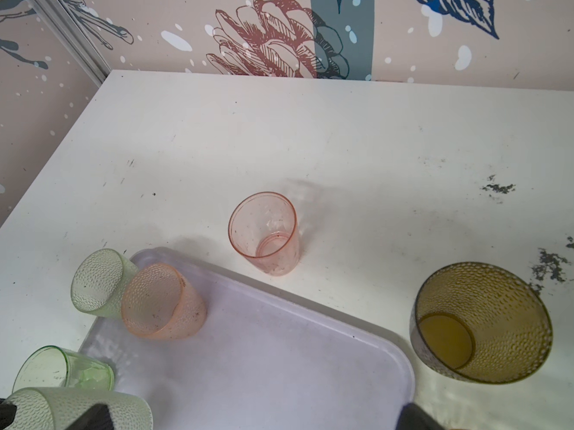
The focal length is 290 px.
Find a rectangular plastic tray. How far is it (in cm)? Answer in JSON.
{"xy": [277, 397], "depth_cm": 30.2}
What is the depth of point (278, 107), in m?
0.47
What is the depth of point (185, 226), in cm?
43.2
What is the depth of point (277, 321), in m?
0.33
